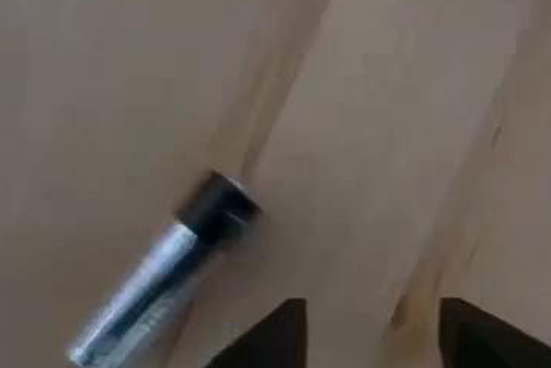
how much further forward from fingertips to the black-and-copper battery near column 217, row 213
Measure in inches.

0.3 in

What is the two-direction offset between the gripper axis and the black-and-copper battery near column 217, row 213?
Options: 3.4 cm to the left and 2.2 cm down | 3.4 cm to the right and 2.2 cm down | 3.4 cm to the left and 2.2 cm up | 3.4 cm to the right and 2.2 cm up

3.4 cm to the left and 2.2 cm up

